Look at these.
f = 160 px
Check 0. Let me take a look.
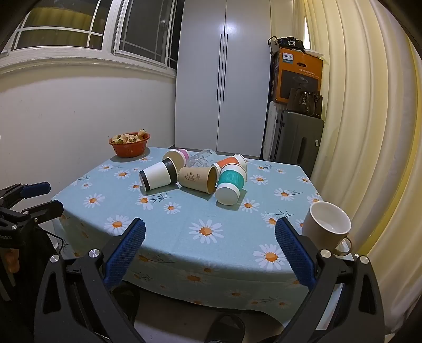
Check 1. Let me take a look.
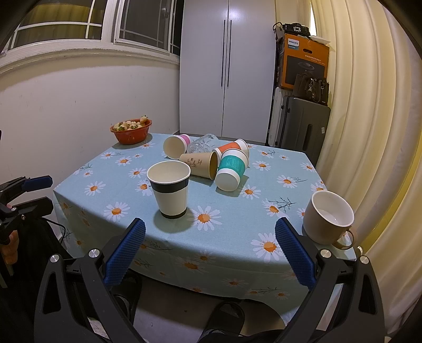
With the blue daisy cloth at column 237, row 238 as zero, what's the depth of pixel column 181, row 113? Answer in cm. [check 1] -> Along the optical axis, pixel column 181, row 113 is offset behind the blue daisy cloth at column 237, row 238 by 150.2cm.
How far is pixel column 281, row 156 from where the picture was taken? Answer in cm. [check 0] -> The distance from the camera to pixel column 281, row 156 comes out to 123.7cm.
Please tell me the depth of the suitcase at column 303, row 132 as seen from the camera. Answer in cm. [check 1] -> The suitcase at column 303, row 132 has a depth from the camera of 108.1cm.
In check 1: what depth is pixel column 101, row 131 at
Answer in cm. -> Measured from the camera, pixel column 101, row 131 is 78.5cm away.
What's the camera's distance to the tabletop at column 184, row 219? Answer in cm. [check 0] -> Seen from the camera, the tabletop at column 184, row 219 lies at a depth of 32.9cm.
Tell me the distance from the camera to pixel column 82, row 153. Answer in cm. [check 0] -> The estimated depth of pixel column 82, row 153 from the camera is 67.4cm.
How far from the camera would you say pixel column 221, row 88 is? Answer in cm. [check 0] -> The range from the camera to pixel column 221, row 88 is 153.2cm.
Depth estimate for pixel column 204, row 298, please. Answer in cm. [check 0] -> The camera is separated from pixel column 204, row 298 by 31.3cm.
